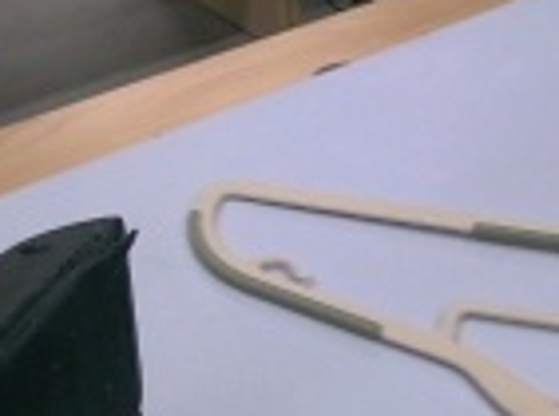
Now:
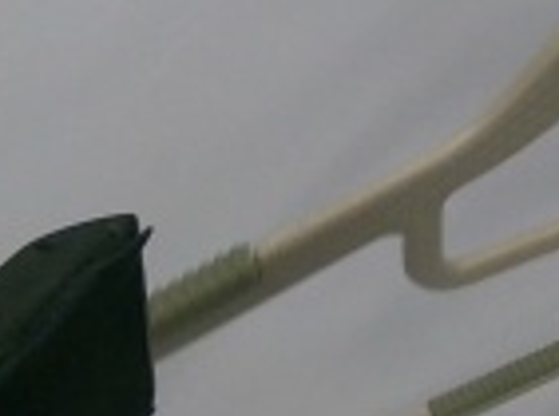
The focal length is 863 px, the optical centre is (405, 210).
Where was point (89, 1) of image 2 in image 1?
[346, 165]
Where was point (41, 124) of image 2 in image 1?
[306, 240]
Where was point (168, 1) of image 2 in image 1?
[403, 175]
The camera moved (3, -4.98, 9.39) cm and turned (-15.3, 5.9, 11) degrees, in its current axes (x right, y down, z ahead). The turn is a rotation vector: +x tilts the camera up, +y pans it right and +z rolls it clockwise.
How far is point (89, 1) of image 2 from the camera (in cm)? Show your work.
Match in image 1: (346, 165)
Lens distortion: small
Without the rotation = (346, 165) rotated by (15.3, -5.9, -11) degrees = (219, -54)
Shift in x = 219 − 89 = 130 px
Pixels from centre = 219 − 405 = -186 px
Depth = (focal length × move right − pixels from centre × move ahead) ÷ shift = (863 × 3 − (-186) × 9.39) ÷ 130 = (2589 − (-1746.54)) ÷ 130 = 4335.54 ÷ 130 = 33.4 cm
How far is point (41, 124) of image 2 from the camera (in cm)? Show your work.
Match in image 1: (306, 240)
Lens distortion: small
Without the rotation = (306, 240) rotated by (15.3, -5.9, -11) degrees = (196, 34)
Shift in x = 196 − 41 = 155 px
Pixels from centre = 196 − 405 = -209 px
Depth = (focal length × move right − pixels from centre × move ahead) ÷ shift = (863 × 3 − (-209) × 9.39) ÷ 155 = (2589 − (-1962.51)) ÷ 155 = 4551.51 ÷ 155 = 29.4 cm
